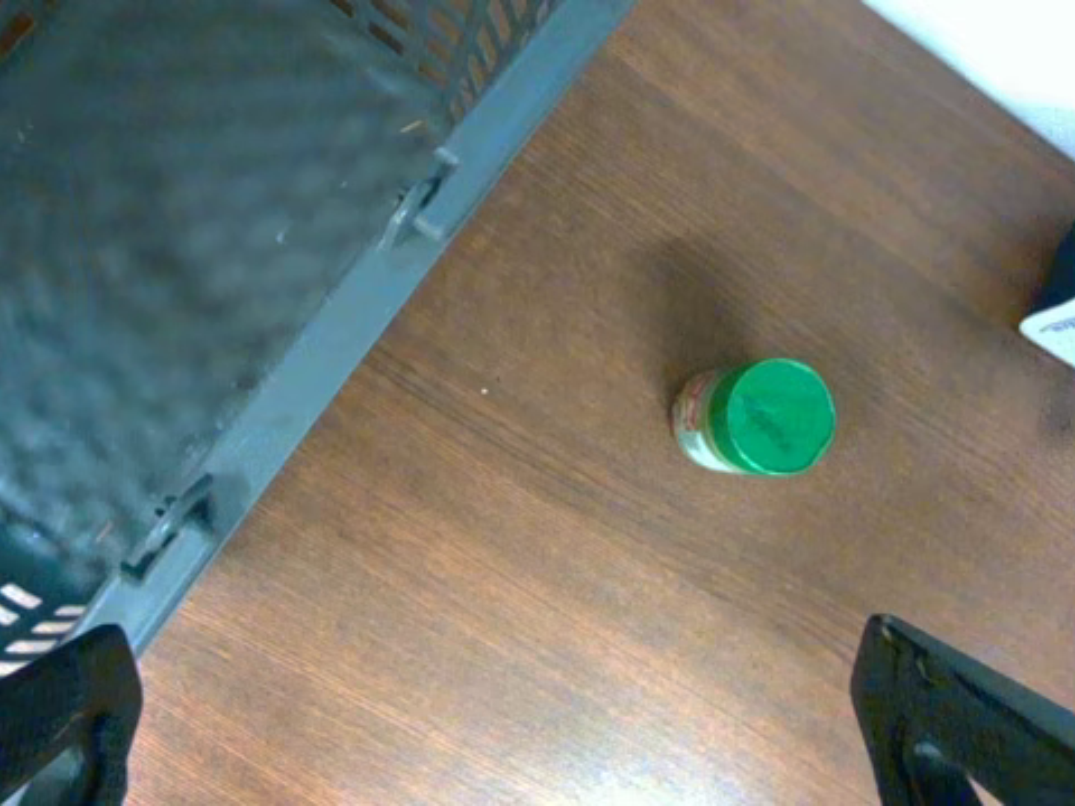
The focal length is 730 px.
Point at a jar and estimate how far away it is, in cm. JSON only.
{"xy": [755, 415], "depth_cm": 40.6}
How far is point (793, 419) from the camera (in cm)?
40.9
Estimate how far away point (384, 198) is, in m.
0.461
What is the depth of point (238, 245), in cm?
44.6
